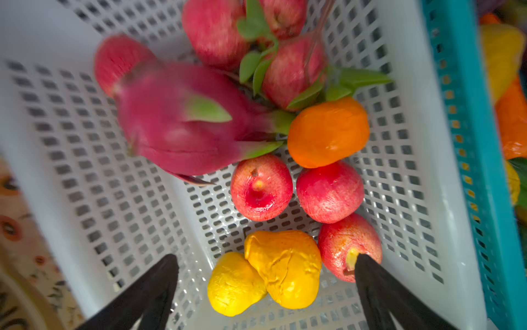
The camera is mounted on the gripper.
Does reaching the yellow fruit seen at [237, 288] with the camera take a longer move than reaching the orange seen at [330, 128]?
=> yes
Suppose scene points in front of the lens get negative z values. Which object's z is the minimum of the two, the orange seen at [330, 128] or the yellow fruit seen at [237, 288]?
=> the yellow fruit
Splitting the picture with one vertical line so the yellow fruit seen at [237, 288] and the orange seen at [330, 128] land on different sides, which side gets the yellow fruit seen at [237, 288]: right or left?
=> left
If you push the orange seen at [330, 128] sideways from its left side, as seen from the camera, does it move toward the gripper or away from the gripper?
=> away from the gripper
